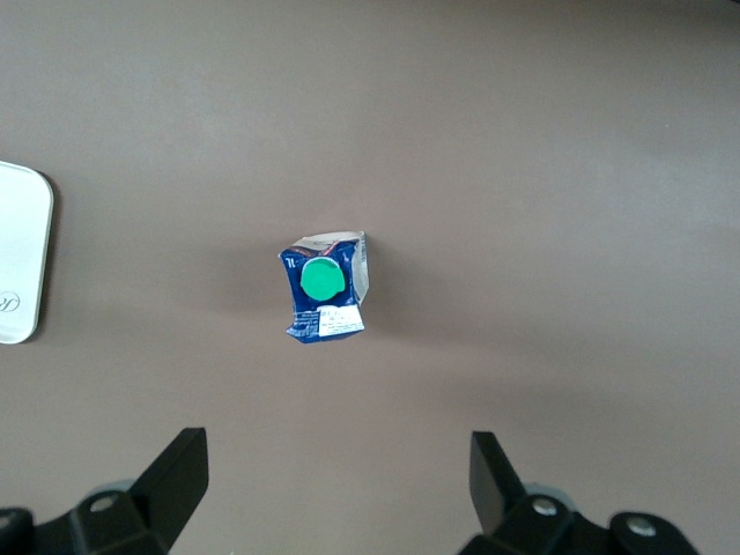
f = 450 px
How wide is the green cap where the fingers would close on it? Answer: about 3.4 centimetres
